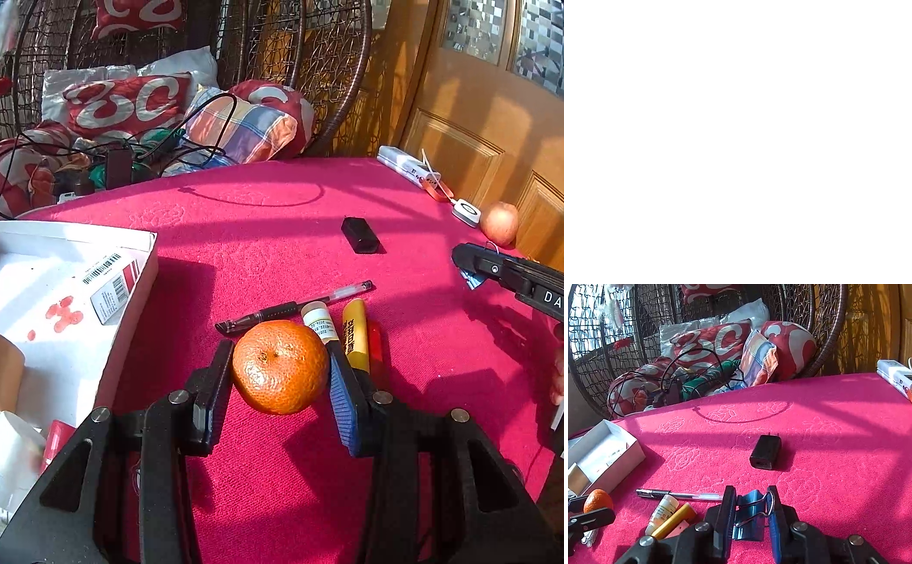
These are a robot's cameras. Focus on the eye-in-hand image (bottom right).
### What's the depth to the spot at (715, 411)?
0.364m from the camera.

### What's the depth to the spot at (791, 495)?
0.177m from the camera.

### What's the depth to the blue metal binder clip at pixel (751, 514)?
0.112m from the camera.

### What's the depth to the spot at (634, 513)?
0.196m from the camera.

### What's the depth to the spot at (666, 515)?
0.172m from the camera.

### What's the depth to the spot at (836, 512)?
0.146m from the camera.

